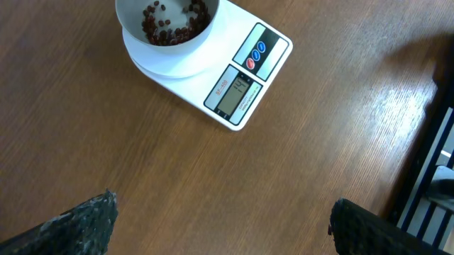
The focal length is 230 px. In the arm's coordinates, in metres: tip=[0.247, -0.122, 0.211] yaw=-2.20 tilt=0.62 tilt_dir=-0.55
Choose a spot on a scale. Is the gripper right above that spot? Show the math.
Scale: pixel (245, 78)
Where the gripper would land: (234, 178)
Error right in the picture ≈ 0.014 m
Error up in the picture ≈ 0.135 m
Picture right, in the arm's axes = (cos(yaw), sin(yaw)) = (cos(-2.20), sin(-2.20)) = (-0.589, -0.808)
Picture up, in the arm's axes = (-sin(yaw), cos(yaw)) = (0.808, -0.589)
Move = error right * picture right + error up * picture up = 0.014 * (-0.589, -0.808) + 0.135 * (0.808, -0.589) = (0.101, -0.091) m
New position = tip + move = (0.247, -0.122) + (0.101, -0.091) = (0.348, -0.213) m
Length of the move = sqrt(0.101^2 + (-0.091)^2) = 0.136 m
Lined up (within 0.02 m)? 0.136 >= 0.02, so no
